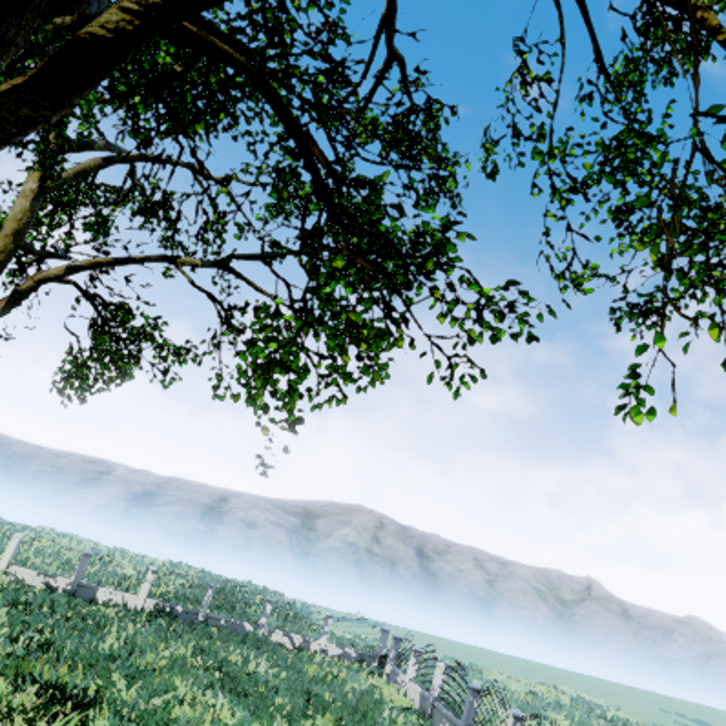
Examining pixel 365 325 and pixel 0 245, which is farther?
pixel 0 245

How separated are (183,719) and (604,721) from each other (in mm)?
28436

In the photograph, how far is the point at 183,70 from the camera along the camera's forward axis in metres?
9.04

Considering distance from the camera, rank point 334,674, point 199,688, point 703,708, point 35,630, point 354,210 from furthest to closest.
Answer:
point 703,708
point 334,674
point 35,630
point 199,688
point 354,210

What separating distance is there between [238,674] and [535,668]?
47563 mm

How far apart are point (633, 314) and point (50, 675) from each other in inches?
779

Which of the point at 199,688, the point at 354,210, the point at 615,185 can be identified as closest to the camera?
the point at 354,210

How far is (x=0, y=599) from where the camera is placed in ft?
83.1

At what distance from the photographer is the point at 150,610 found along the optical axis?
94.1ft

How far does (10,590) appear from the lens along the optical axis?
89.1 ft

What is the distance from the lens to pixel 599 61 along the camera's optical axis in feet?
45.5

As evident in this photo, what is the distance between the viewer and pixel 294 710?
1888 centimetres

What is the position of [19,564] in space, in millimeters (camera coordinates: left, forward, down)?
(17281, 32230, 10418)

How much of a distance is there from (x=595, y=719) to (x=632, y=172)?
31.4 meters

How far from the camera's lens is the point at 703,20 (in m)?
4.88

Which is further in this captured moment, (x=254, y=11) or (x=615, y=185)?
(x=615, y=185)

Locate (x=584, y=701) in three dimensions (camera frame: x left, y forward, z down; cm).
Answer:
(-1610, 3959, 2422)

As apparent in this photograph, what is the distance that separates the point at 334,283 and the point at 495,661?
186 ft

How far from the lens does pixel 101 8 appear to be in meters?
8.91

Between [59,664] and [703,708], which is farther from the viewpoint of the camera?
[703,708]

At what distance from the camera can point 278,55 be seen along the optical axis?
398 inches

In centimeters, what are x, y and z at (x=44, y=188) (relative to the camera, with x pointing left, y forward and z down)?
(1245, 2532, -696)

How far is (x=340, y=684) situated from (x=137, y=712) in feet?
34.9
